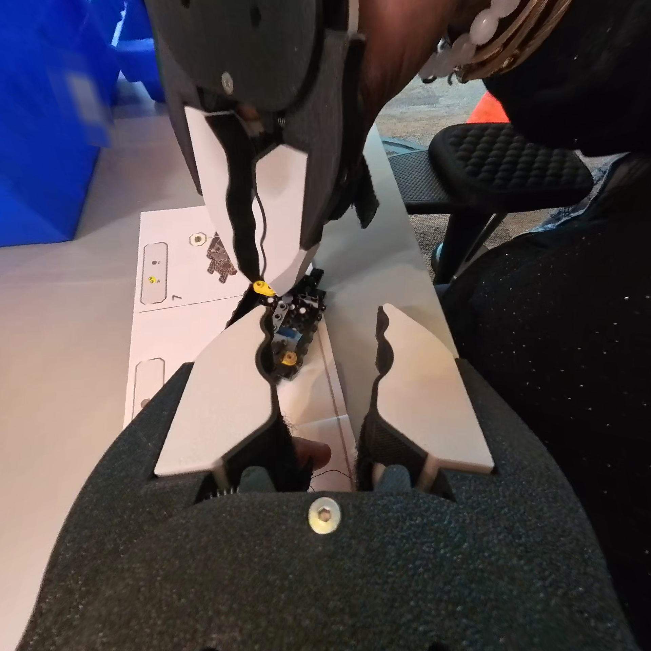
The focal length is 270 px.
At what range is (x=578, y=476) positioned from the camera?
14.6 cm

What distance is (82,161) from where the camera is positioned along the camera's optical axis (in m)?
0.232

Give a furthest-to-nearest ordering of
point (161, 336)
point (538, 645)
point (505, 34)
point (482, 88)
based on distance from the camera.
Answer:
point (482, 88)
point (161, 336)
point (505, 34)
point (538, 645)

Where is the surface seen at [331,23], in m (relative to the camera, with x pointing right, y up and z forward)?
(0.002, 0.085, 0.077)

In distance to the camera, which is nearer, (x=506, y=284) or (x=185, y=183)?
(x=506, y=284)

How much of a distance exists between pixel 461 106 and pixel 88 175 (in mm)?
1935

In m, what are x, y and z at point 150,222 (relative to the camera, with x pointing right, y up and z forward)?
(-0.142, 0.084, 0.222)

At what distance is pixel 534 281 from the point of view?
199mm

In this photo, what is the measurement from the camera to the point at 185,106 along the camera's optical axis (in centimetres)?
11.7

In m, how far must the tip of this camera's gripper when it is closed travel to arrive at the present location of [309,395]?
0.057

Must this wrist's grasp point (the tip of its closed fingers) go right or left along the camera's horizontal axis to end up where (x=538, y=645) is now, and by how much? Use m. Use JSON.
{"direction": "right", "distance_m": 0.029}

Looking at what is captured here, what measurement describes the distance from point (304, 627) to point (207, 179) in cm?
16.0

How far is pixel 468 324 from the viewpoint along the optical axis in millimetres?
209

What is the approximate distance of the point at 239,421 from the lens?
0.236 feet

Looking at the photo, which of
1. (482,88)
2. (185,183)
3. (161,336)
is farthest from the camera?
(482,88)

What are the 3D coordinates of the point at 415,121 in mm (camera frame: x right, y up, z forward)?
(483, 1089, 1459)

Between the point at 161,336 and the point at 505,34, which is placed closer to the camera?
the point at 505,34

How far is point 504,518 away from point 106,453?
87 millimetres

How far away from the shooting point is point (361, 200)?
0.433ft

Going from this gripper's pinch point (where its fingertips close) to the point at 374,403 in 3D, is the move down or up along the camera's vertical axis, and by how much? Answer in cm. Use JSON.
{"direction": "down", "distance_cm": 3.0}

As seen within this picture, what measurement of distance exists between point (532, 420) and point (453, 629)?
6.47 inches

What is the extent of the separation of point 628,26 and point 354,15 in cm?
14.7

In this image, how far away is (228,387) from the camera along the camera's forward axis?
0.271 ft

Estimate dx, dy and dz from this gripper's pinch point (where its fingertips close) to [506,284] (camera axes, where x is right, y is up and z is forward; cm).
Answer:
(14.2, 2.3, 6.9)

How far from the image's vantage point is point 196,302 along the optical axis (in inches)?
7.59

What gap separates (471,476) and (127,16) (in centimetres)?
46.5
